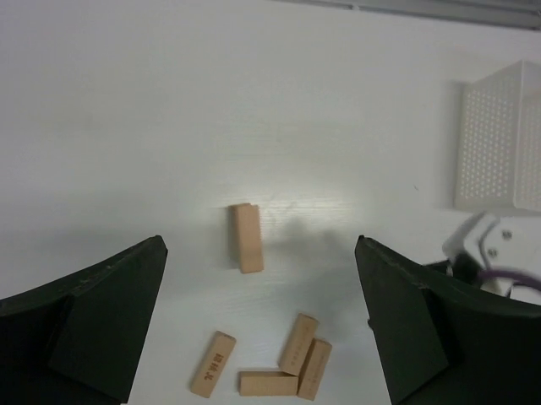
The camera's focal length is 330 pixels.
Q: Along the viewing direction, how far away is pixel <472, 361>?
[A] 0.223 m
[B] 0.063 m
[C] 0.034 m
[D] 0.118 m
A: B
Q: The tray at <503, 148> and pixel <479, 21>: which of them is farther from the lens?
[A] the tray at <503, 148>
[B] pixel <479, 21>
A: B
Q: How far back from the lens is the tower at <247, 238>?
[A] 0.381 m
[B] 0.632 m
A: A
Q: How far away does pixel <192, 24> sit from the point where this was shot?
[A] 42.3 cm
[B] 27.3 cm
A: A
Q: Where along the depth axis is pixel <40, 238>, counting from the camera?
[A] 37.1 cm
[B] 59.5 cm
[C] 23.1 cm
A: A
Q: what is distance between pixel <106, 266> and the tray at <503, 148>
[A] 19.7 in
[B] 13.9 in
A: A
